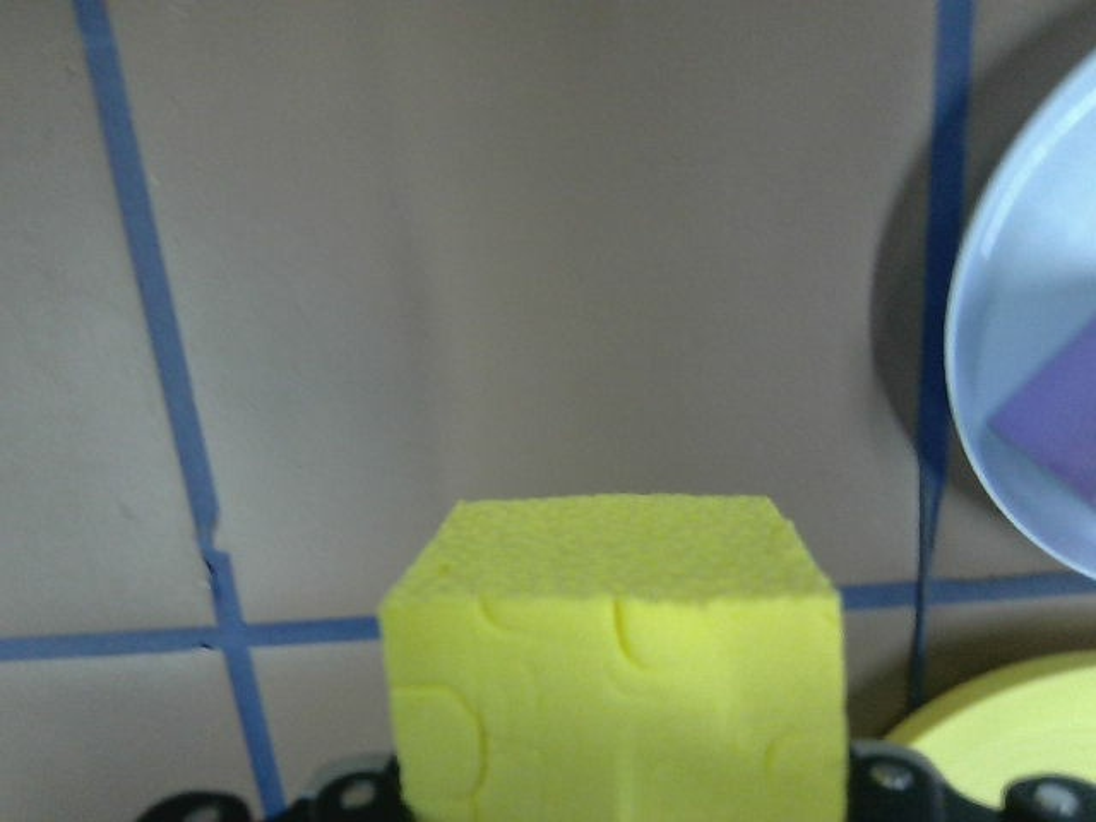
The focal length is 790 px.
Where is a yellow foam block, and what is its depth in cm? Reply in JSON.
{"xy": [615, 660], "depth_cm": 9.6}
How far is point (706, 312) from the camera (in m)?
0.245
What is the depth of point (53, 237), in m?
0.248
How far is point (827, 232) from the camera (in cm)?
23.7
